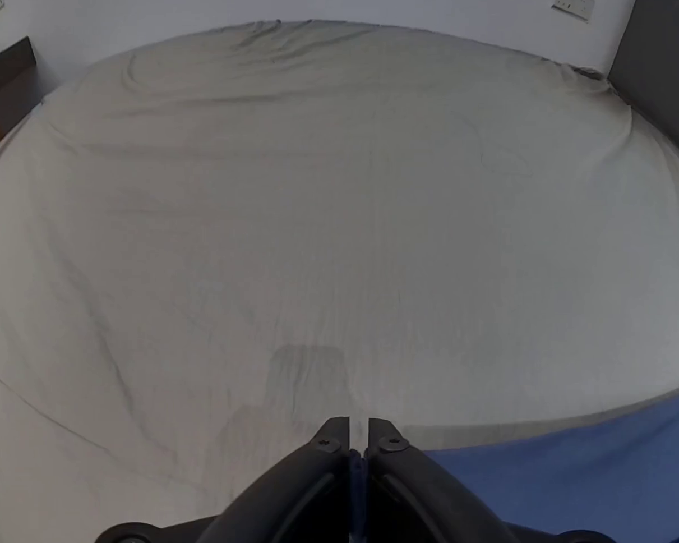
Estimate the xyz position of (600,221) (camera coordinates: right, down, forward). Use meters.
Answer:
(0.323, -0.065, 0.307)

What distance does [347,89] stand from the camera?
466 millimetres

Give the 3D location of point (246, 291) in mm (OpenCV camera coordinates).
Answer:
(-73, 16, 245)

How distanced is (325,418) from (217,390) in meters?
0.076

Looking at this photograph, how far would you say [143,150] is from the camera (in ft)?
1.213

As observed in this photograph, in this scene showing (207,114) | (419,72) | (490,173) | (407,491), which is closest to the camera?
(407,491)

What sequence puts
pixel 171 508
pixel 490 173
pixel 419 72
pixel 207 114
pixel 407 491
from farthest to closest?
1. pixel 419 72
2. pixel 207 114
3. pixel 490 173
4. pixel 171 508
5. pixel 407 491

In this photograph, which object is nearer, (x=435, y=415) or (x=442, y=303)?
(x=435, y=415)

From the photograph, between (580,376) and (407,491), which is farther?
(580,376)

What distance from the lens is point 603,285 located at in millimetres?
251

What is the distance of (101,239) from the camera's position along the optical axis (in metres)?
0.278

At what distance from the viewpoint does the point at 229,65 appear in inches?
21.89

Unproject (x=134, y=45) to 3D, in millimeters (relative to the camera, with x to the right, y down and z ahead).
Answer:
(-734, -792, 792)

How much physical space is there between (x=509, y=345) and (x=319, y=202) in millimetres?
211

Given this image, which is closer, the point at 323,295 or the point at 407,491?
the point at 407,491

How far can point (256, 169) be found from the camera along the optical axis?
1.099 ft

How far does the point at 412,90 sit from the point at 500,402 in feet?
1.607

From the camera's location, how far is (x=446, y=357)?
0.214m

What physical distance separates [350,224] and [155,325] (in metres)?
0.188

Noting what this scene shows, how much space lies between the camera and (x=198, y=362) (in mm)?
211

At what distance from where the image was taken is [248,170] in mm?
333

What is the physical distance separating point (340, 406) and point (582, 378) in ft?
0.640

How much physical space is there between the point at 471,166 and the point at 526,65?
69.8 centimetres
